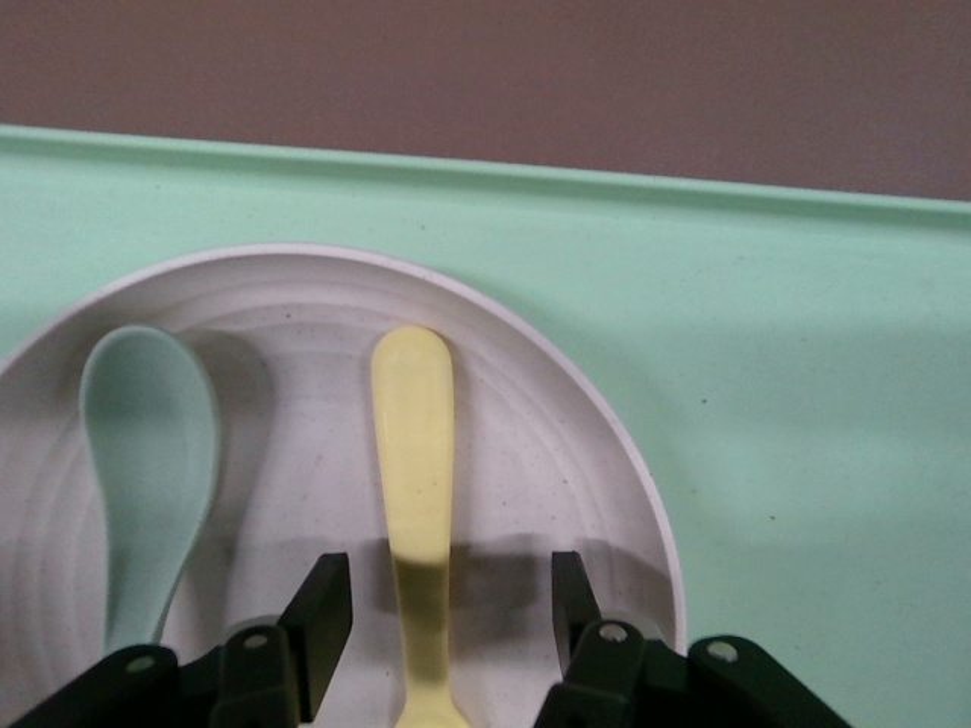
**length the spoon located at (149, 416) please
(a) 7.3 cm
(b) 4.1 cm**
(a)

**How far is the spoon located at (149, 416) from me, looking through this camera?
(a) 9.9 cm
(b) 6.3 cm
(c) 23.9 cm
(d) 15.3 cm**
(d)

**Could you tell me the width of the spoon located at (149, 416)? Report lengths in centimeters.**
3.1 cm

